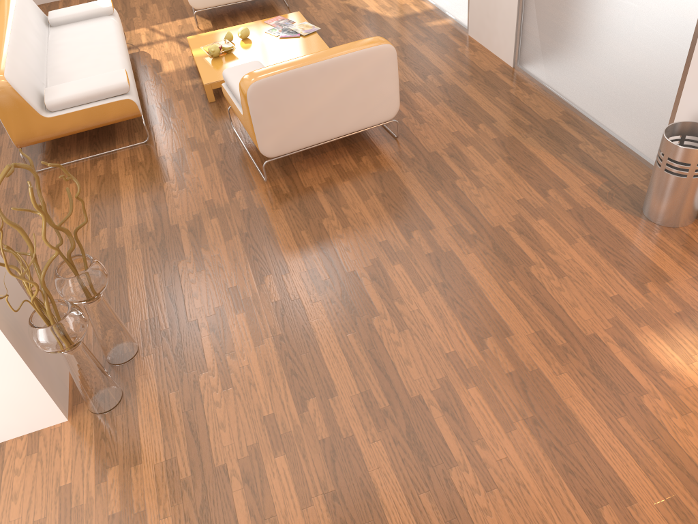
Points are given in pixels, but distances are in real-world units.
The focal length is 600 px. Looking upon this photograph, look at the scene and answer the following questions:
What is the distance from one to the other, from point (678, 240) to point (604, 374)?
0.94m

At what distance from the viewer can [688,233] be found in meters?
2.94

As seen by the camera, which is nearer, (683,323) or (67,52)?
(683,323)

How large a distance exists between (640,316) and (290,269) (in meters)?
1.63

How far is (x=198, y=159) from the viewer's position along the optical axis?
3941mm

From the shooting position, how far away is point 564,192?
3277 millimetres

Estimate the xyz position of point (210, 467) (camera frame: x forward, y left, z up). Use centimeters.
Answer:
(229, 52, -77)

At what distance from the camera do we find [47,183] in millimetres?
3923

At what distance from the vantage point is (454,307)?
2.75 metres

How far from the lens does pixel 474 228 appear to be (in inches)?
124

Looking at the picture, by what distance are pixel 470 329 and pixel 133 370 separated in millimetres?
1501

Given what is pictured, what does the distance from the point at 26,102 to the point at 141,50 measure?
6.33 ft

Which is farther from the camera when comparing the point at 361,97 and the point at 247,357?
the point at 361,97

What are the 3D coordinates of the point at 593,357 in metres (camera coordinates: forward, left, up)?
(2.47, -1.00, -0.39)

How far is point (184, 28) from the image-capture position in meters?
5.71

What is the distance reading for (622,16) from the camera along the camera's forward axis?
323cm

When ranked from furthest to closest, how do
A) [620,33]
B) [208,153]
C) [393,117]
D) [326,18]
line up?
[326,18] > [208,153] > [393,117] > [620,33]

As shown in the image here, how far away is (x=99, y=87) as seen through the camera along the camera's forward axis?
12.8 ft

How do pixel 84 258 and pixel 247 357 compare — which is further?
pixel 247 357

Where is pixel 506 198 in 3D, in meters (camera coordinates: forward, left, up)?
(3.29, -0.86, 0.34)

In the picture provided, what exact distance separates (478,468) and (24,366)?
1720 millimetres

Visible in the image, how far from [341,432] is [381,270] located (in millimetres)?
914

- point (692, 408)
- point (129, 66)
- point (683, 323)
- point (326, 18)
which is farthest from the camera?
point (326, 18)
